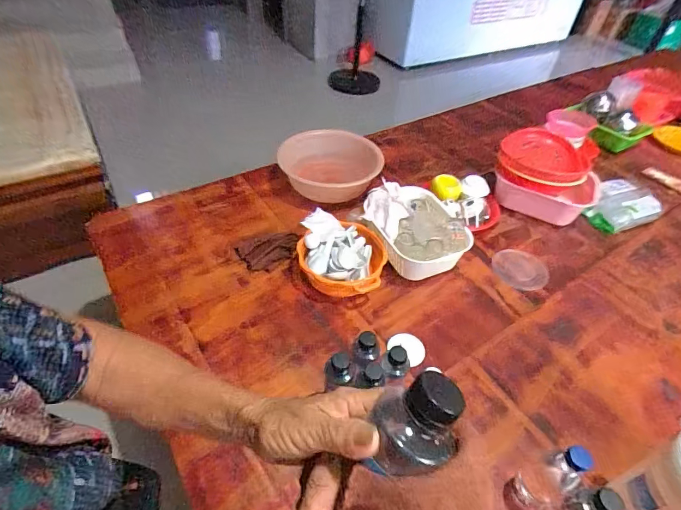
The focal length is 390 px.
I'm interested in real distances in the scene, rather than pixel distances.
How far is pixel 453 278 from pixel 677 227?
0.783 meters

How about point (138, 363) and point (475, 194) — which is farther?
point (475, 194)

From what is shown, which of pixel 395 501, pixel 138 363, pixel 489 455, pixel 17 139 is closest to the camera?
pixel 395 501

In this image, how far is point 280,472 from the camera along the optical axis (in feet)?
2.235

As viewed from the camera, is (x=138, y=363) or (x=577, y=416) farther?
(x=577, y=416)

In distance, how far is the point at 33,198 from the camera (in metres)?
1.411

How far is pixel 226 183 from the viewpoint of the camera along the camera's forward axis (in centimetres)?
128.0

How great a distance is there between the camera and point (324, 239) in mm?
1008

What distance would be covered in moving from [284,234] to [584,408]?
2.622 feet

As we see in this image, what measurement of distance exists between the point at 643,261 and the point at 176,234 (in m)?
1.327

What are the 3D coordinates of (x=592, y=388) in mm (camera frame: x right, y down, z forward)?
(527, 280, 813)

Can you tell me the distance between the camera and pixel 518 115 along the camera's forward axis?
6.613ft

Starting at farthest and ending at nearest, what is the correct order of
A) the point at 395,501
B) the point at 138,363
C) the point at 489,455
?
the point at 489,455 → the point at 138,363 → the point at 395,501

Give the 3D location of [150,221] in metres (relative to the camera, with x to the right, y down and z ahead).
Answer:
(-0.550, -0.097, 1.127)

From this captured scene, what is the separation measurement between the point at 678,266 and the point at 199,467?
1.295 meters

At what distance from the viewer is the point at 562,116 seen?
1.486 m

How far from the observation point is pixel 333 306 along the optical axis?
941 millimetres

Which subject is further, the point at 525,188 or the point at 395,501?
the point at 525,188

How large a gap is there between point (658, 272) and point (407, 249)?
70.8 centimetres

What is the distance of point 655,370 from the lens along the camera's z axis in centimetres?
86.0

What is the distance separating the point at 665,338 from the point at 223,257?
110.1 centimetres

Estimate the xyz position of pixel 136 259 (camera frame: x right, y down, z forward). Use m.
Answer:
(-0.535, 0.012, 1.022)

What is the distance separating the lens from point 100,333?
35.4 cm
